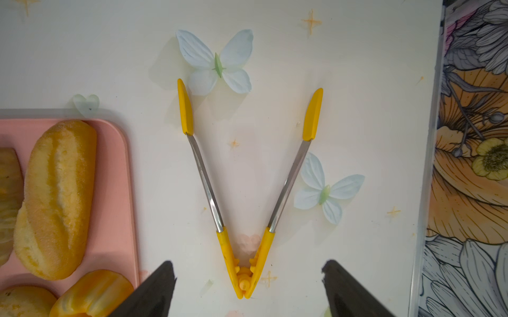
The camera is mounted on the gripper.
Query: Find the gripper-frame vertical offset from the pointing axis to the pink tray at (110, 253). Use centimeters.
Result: down by 13.9
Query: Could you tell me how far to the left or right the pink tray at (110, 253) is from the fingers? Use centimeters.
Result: left by 20.9
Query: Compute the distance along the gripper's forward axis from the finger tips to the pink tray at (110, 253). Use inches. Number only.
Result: 4.6
